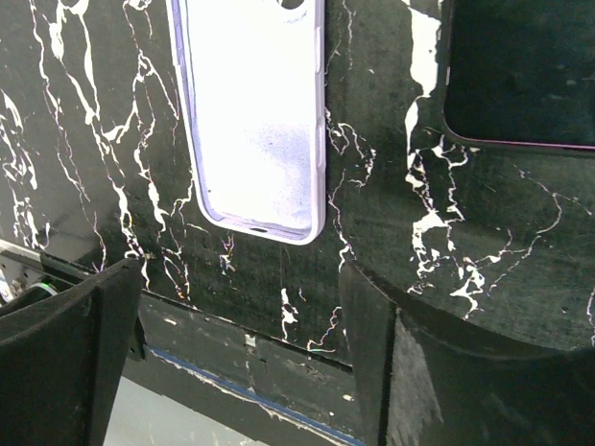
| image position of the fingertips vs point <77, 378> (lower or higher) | higher |
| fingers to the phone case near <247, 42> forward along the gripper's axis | 4.1 in |
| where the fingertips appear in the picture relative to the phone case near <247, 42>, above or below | below |
